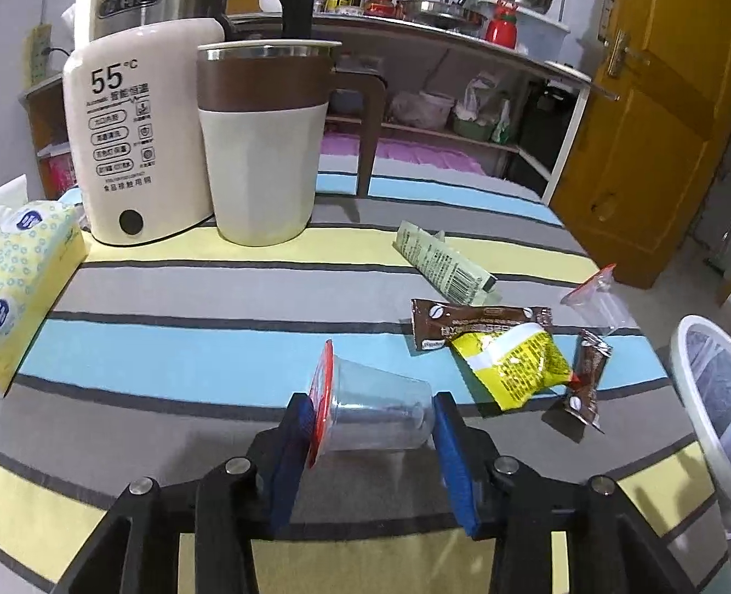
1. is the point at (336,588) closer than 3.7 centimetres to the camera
No
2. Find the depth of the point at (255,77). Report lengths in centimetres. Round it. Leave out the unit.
15
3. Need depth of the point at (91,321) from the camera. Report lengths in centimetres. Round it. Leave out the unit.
15
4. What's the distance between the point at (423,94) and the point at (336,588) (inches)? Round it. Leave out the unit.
47
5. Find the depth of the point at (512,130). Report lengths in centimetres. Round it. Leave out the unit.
107
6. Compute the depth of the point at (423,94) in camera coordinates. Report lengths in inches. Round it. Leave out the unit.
38
